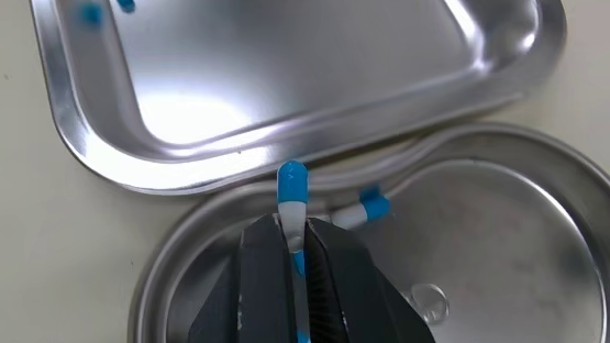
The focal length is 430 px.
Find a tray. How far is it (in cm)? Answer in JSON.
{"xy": [232, 75], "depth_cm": 19.0}
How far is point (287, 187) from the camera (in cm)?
11.1
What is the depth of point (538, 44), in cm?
17.0
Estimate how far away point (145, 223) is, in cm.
16.6
